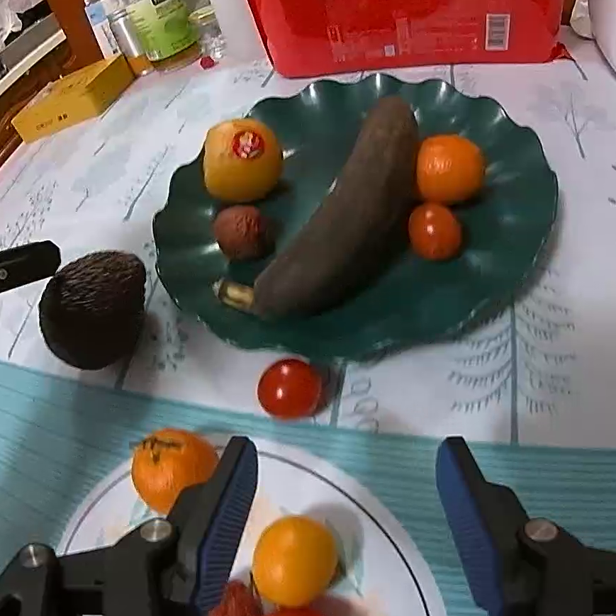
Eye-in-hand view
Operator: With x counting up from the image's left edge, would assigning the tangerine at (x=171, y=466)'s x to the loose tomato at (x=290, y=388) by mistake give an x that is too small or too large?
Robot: too small
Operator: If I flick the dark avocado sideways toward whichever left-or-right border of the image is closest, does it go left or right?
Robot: left
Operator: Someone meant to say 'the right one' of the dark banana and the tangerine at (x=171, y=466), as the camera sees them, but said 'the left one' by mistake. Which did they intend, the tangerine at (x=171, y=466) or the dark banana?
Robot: the dark banana
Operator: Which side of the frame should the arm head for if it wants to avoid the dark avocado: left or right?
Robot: right
